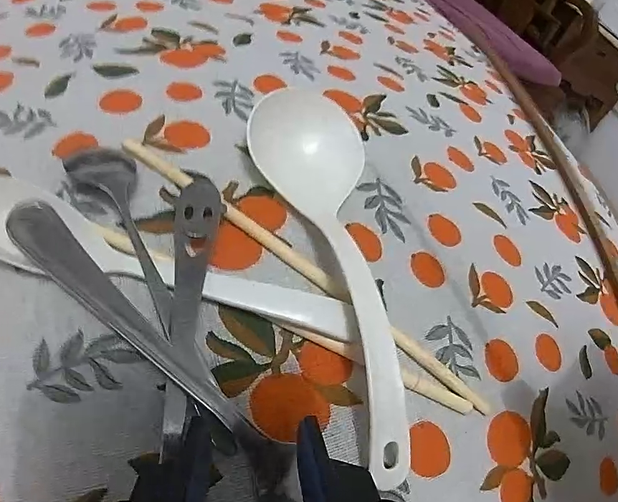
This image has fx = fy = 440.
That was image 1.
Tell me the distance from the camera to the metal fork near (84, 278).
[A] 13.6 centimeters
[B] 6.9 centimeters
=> A
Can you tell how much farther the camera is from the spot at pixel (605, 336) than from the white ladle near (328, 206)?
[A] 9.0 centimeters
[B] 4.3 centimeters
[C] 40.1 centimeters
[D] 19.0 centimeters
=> B
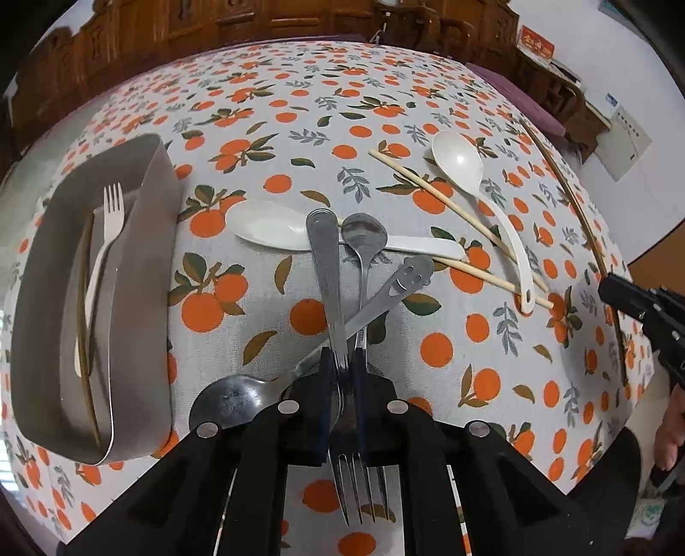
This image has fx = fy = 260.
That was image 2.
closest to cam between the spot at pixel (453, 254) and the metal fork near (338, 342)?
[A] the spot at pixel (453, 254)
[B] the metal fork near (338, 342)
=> B
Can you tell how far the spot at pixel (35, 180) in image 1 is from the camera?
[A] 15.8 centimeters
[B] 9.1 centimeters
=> A
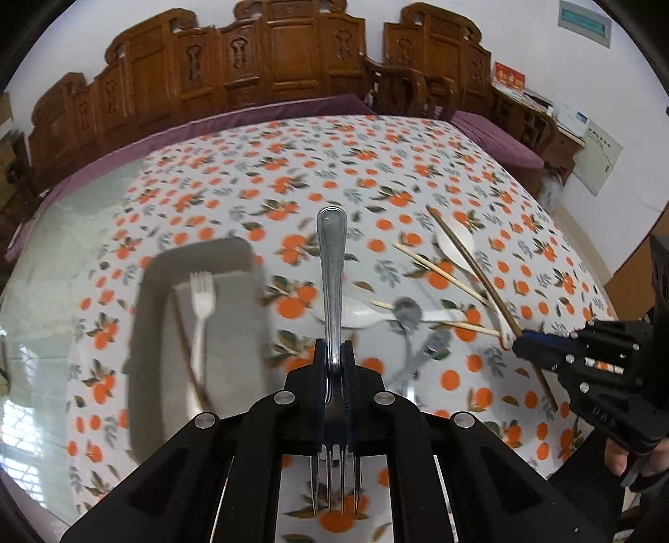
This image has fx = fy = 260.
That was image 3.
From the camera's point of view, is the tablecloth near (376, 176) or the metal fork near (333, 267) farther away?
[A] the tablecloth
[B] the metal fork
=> A
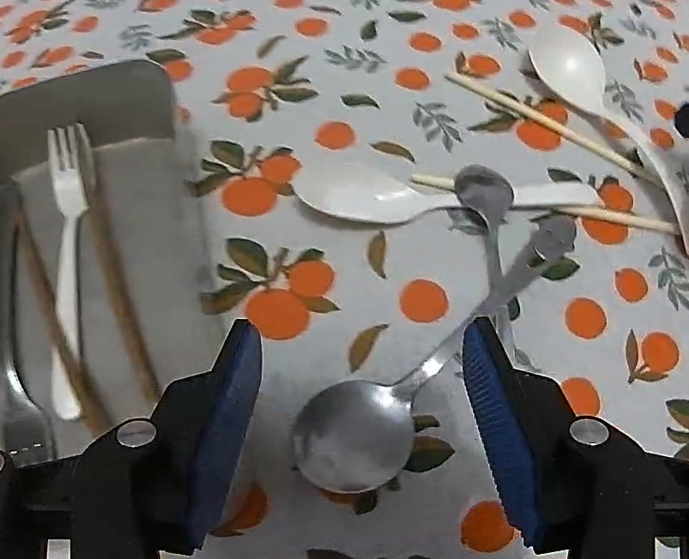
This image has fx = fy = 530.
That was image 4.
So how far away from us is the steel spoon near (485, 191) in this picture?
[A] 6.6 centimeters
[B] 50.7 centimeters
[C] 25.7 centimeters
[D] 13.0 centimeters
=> C
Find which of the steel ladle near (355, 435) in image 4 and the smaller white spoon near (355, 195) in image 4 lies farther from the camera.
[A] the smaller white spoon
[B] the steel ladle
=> A
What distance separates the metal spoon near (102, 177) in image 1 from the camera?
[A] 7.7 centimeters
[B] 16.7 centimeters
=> B
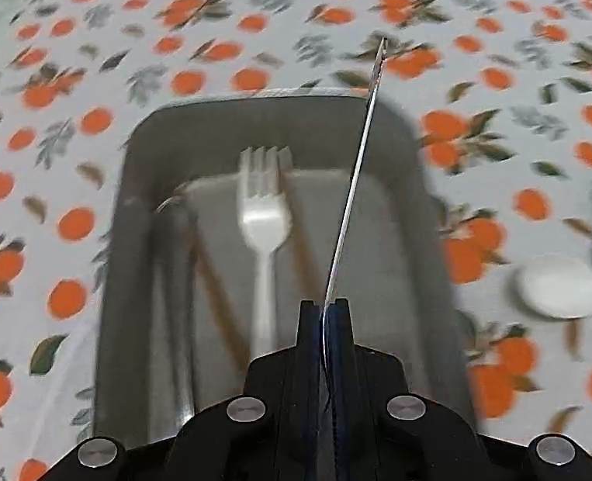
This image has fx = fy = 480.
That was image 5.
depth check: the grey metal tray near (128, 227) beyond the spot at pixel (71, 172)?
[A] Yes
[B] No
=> B
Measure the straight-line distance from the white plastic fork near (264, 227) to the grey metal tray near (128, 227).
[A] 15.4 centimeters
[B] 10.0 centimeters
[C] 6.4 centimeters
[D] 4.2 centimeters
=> C
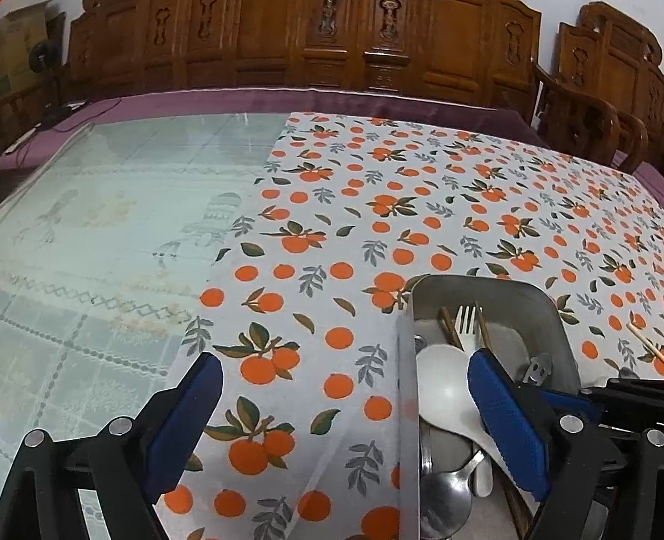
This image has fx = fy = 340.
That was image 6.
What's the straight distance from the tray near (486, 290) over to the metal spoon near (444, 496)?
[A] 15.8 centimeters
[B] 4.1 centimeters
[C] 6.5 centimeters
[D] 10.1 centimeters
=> A
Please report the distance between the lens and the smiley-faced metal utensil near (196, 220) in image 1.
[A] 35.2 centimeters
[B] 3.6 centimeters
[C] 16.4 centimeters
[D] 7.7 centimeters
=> C
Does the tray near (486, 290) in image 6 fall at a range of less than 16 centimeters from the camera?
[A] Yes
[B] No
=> B
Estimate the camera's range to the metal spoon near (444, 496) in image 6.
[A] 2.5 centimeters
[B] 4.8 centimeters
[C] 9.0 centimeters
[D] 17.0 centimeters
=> D
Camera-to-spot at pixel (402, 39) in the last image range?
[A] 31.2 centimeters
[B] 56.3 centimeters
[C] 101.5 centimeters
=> C
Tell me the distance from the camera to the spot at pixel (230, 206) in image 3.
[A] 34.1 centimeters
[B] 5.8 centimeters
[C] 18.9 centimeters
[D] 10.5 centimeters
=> A
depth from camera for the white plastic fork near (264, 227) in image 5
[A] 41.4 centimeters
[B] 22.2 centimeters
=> B
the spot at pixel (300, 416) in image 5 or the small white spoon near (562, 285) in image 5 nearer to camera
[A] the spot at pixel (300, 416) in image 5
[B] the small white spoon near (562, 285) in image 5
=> A
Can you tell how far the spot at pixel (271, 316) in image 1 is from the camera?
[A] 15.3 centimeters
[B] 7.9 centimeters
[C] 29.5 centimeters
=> A
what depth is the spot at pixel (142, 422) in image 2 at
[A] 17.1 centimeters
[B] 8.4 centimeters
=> B
